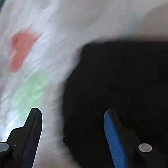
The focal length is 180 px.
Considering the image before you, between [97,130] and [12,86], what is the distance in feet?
0.677

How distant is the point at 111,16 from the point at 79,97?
0.117 m

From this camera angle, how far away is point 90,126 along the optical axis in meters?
0.194

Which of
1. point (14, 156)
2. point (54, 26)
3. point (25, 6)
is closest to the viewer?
point (14, 156)

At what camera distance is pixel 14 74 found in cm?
32.6

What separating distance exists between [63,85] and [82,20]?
10.3 centimetres

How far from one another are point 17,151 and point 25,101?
22.2cm

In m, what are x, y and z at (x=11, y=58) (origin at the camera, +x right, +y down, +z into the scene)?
(-0.149, -0.052, 0.348)

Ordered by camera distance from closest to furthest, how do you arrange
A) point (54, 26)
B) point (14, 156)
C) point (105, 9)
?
point (14, 156)
point (105, 9)
point (54, 26)

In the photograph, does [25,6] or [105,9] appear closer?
[105,9]

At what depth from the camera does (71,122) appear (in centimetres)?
21.2

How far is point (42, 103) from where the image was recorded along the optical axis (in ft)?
0.856

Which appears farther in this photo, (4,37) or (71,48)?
(4,37)

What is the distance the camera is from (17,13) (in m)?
0.354

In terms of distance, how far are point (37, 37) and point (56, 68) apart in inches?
3.66

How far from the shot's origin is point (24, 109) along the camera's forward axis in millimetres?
285

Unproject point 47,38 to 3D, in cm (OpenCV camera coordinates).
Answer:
(-6.4, -7.8, 29.8)

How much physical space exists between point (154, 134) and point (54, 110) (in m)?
0.140

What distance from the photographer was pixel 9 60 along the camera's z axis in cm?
35.0

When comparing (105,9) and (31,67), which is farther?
(31,67)

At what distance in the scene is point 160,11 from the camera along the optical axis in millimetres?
185

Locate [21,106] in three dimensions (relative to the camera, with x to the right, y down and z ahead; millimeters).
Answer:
(-105, 39, 291)

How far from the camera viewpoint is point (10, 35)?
1.180ft
